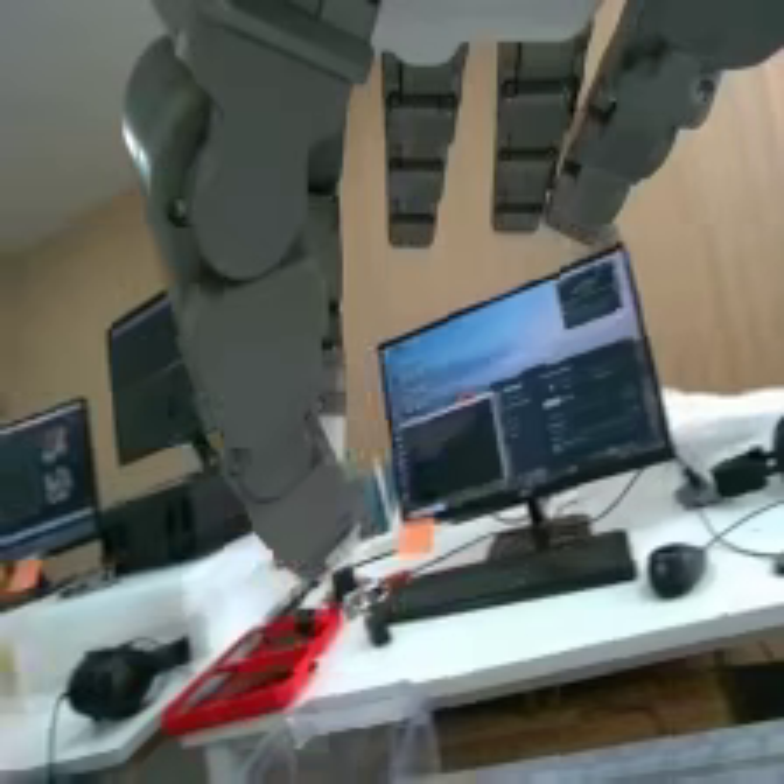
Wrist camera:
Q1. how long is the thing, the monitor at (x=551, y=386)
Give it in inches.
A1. About 20.8 inches

